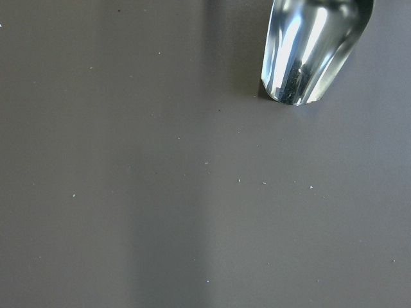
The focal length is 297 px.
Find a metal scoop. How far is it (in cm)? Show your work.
Pixel: (314, 45)
Opposite edges: (266, 42), (349, 55)
Size in pixels = sqrt((349 - 266)**2 + (55 - 42)**2) = 84 px
Actual size ~ 8.8 cm
Depth = focal length * actual size / size in pixels = 297 * 8.8 / 84 = 31.1 cm
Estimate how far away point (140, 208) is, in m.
0.350
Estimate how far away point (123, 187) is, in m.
0.351
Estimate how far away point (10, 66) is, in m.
0.358
